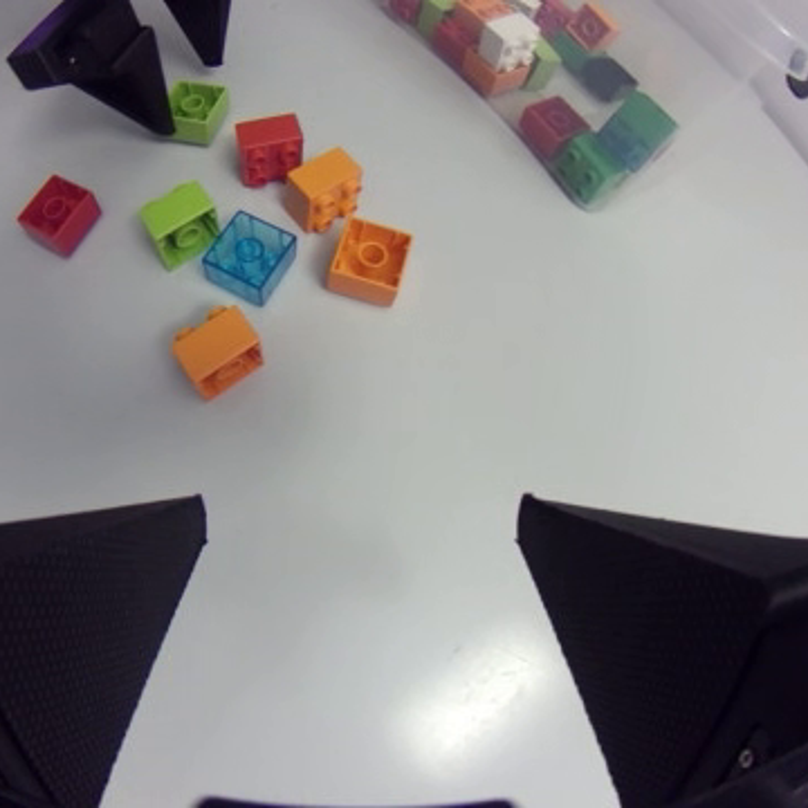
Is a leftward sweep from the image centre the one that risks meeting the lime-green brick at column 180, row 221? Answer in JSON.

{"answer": "yes"}

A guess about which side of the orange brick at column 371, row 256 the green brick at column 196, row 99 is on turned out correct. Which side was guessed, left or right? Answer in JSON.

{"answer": "left"}

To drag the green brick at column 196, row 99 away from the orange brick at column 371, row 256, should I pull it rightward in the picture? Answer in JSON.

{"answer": "no"}

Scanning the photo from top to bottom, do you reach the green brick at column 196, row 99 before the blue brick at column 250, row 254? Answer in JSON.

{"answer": "yes"}

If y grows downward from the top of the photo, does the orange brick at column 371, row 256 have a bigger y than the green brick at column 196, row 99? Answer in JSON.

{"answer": "yes"}

